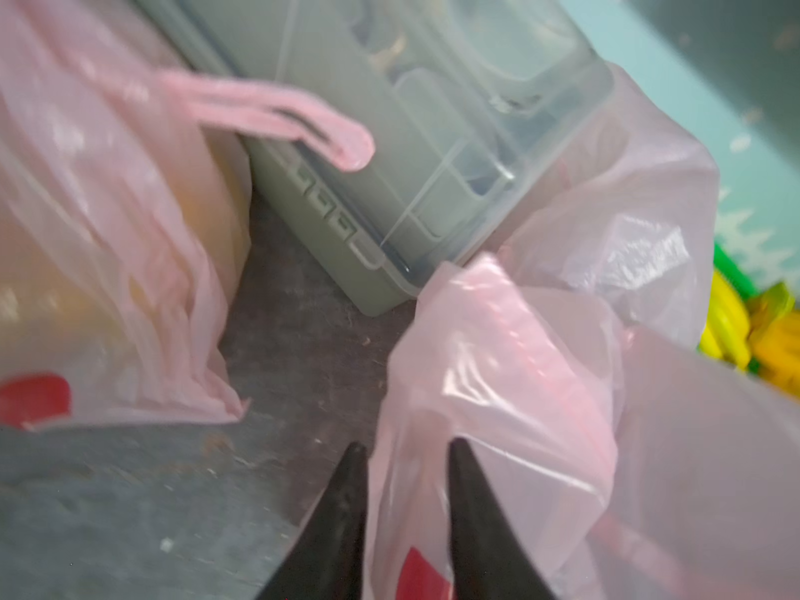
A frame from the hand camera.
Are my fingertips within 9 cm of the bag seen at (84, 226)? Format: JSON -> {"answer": false}
